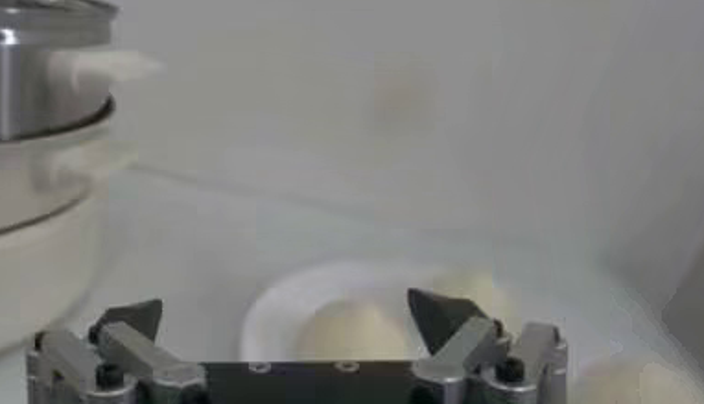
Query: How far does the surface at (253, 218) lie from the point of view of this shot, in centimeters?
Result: 69.9 centimeters
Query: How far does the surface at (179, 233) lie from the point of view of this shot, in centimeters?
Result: 60.5 centimeters
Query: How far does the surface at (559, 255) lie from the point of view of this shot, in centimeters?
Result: 69.5 centimeters
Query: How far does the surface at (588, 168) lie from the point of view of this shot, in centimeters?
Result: 67.0 centimeters
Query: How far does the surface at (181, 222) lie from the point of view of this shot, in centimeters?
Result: 62.6 centimeters
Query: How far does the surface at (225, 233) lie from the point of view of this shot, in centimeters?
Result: 65.1 centimeters
